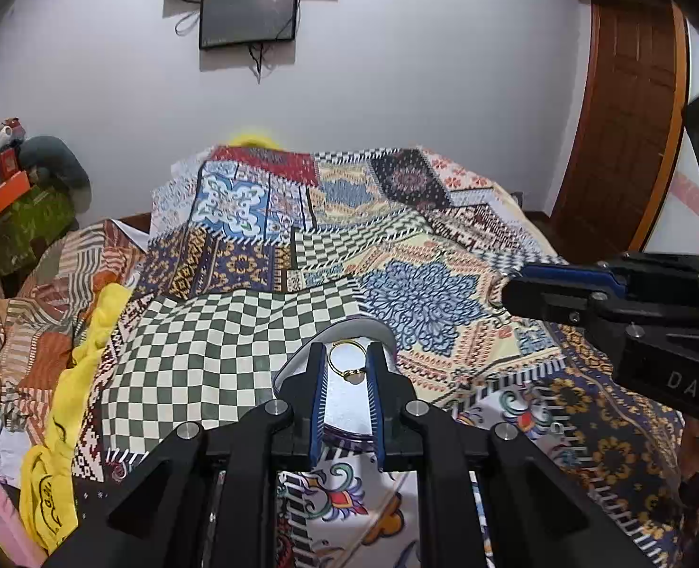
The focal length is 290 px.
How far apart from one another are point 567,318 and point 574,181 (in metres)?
2.16

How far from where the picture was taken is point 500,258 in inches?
14.42

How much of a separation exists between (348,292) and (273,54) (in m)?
1.21

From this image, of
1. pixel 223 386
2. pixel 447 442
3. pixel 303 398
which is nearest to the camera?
pixel 447 442

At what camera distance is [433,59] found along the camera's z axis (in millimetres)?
1069

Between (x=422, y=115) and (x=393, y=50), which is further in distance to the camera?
(x=422, y=115)

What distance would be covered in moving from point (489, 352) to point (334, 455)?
0.15 meters

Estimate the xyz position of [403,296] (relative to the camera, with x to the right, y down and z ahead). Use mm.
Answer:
(55, 13, 290)

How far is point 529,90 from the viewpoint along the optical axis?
122.4 centimetres

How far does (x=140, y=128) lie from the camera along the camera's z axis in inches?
36.67

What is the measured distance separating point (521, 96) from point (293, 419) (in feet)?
6.40

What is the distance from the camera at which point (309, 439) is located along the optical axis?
0.236 ft

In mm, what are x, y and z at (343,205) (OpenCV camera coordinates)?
(-11, -157, 569)

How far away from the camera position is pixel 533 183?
1.70m

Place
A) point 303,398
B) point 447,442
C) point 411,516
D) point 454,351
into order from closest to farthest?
point 447,442 → point 303,398 → point 411,516 → point 454,351

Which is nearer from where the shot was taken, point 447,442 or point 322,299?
point 447,442

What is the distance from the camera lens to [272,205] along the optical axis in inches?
18.37

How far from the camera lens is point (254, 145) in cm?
117.5

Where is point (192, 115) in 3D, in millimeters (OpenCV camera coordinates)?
(-695, -743, 995)

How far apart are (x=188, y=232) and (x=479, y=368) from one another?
39.4cm

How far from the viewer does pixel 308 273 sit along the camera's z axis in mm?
374

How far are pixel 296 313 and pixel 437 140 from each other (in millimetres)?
1453
